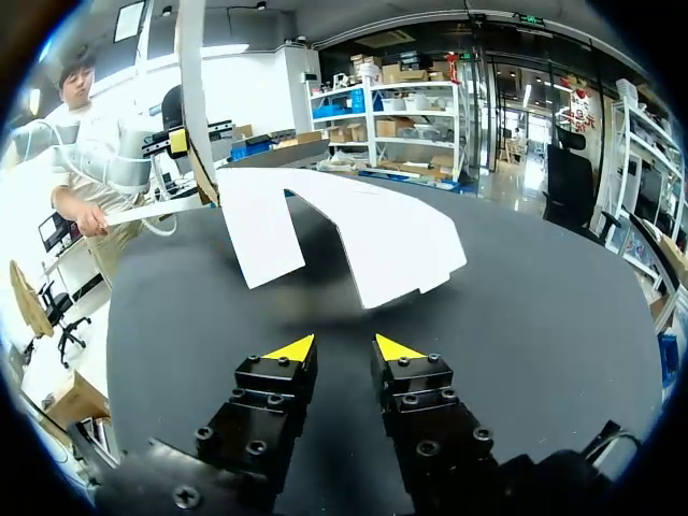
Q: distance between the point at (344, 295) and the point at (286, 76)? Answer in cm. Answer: 397.3cm
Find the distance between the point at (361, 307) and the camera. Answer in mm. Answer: 210mm
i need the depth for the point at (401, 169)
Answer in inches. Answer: 101.3in
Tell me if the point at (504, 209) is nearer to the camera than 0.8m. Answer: yep
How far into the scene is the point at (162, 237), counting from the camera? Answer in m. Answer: 0.444m
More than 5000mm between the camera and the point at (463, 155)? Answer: nope
